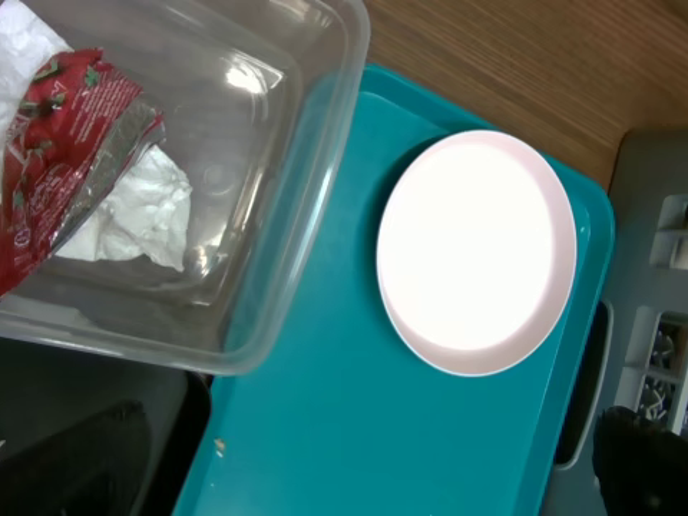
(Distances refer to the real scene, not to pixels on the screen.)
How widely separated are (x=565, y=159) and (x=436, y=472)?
0.953 ft

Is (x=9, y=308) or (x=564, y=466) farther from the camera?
(x=564, y=466)

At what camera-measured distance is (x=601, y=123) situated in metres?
0.41

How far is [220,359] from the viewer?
207 millimetres

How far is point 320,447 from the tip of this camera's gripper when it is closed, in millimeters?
264

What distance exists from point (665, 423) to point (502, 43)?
32.6 centimetres

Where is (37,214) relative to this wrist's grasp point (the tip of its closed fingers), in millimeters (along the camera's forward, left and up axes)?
(102, 130, 52)

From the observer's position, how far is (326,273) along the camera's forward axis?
1.080 ft

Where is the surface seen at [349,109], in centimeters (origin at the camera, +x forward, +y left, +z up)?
(21.5, -0.3, 6.8)

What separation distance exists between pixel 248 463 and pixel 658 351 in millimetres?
328

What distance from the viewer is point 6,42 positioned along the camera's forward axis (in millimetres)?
238

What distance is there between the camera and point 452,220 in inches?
14.09

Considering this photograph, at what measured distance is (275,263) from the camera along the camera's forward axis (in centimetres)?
22.4

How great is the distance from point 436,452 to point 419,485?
0.095ft

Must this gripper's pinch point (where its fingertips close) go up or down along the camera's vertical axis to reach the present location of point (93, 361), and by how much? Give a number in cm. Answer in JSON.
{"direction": "down", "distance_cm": 2.7}

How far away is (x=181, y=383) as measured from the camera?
0.973 ft

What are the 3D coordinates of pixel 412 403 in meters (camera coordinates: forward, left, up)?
(0.361, -0.054, -0.114)

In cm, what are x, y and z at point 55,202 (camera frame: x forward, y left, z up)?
(20.3, 12.1, 2.3)

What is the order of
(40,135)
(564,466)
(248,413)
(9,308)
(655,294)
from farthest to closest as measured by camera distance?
(564,466)
(655,294)
(248,413)
(40,135)
(9,308)

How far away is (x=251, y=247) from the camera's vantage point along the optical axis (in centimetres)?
30.4

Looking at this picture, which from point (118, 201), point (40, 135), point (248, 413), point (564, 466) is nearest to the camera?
point (40, 135)

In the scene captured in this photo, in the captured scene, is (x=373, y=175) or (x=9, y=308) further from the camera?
(x=373, y=175)

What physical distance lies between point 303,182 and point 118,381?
17.2 cm

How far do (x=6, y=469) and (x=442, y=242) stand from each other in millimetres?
318

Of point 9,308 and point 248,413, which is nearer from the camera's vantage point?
point 9,308

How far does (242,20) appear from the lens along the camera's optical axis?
28.6 centimetres

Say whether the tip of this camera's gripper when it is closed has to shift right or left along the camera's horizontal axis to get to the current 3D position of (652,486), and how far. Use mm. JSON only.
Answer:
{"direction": "right", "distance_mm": 46}
